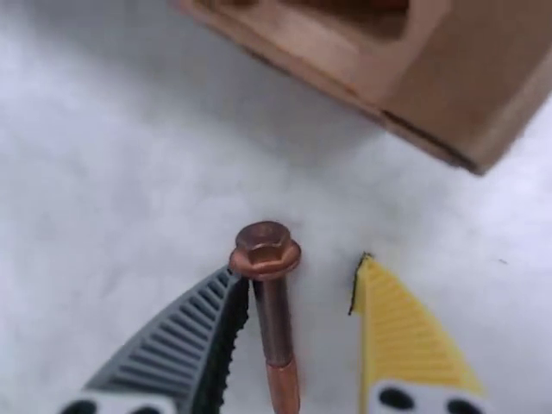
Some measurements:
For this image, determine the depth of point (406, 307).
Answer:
about 101mm
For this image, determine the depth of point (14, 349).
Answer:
about 145mm
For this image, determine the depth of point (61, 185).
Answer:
about 121mm
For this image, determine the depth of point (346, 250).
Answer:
about 123mm
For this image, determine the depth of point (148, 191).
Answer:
about 120mm
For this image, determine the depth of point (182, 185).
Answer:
about 119mm
